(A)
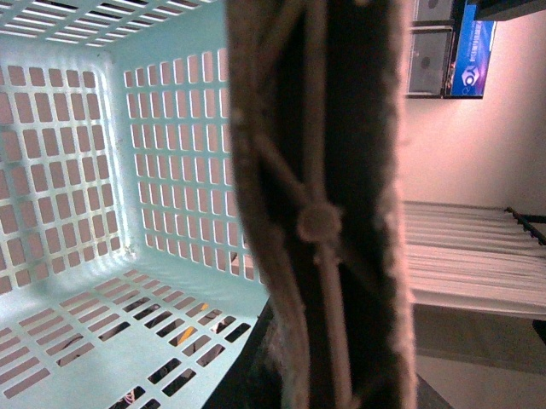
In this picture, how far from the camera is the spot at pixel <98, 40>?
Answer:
The spot at pixel <98, 40> sits about 269 millimeters away.
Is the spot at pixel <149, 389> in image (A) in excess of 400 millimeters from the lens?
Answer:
no
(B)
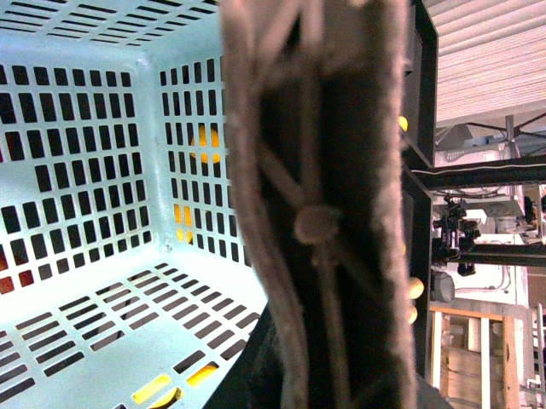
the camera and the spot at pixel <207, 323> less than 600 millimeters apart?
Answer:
yes
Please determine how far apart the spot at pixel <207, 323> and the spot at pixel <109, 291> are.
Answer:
roughly 105 millimeters
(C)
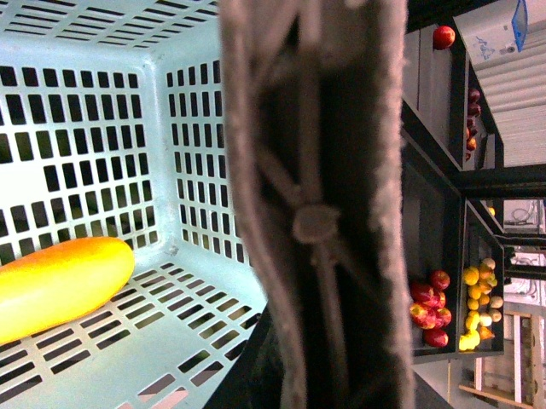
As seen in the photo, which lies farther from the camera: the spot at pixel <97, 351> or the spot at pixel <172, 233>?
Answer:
Farther: the spot at pixel <172, 233>
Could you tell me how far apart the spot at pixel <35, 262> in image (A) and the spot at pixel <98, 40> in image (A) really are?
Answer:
Somewhere around 189 millimeters.
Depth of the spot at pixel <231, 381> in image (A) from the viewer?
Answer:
I'd estimate 57 millimeters.
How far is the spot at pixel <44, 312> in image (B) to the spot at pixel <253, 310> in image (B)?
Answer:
It comes to 177 millimeters.
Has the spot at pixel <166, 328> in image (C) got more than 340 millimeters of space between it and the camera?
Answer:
no
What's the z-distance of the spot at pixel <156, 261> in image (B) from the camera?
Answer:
It's roughly 354 millimeters from the lens.
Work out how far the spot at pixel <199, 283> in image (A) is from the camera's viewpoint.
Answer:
The camera is 310 millimeters from the spot at pixel <199, 283> in image (A).
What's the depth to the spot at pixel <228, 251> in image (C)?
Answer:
The spot at pixel <228, 251> in image (C) sits about 309 millimeters away.
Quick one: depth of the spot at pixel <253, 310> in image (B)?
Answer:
About 287 millimeters from the camera.
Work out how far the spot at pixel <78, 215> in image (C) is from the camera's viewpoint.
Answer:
Roughly 284 millimeters.
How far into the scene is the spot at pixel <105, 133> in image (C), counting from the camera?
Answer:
Estimated at 292 millimeters.
